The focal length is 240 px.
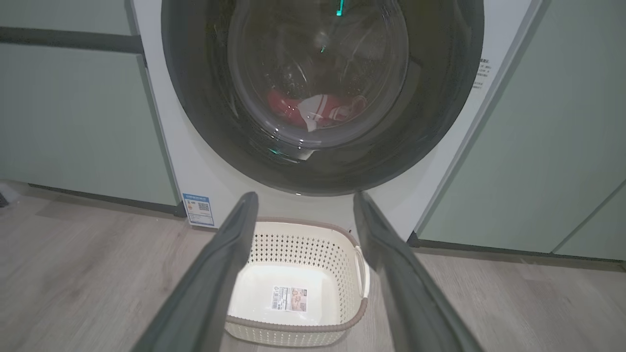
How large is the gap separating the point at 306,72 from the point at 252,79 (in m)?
0.114

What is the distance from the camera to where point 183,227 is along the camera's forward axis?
738 millimetres

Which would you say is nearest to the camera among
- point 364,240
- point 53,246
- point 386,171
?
point 364,240

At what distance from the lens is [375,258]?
0.080m

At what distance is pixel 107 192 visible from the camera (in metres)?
0.662

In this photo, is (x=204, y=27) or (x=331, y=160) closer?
(x=204, y=27)

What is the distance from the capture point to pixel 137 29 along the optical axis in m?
0.408

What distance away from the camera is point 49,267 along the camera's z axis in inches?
23.00

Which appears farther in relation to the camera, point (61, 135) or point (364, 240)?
point (61, 135)

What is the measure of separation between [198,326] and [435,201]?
0.644m

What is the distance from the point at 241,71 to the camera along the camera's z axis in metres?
0.459

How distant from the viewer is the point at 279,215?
639 millimetres

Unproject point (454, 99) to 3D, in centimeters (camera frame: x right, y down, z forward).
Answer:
(23.0, -14.1, 38.8)

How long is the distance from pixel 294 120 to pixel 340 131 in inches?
4.48

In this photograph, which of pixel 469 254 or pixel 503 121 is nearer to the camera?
pixel 503 121

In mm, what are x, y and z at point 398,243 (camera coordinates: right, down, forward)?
(27, 18, 75)

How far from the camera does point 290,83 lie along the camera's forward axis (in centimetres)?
51.2

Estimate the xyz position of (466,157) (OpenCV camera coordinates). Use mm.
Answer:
(331, -61, 515)

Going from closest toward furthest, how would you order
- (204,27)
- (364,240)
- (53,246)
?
(364,240) → (204,27) → (53,246)

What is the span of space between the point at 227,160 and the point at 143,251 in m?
0.409

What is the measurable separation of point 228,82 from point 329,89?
0.676 ft

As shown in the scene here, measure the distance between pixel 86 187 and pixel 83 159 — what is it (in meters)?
0.107

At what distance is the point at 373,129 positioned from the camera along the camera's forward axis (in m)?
0.482
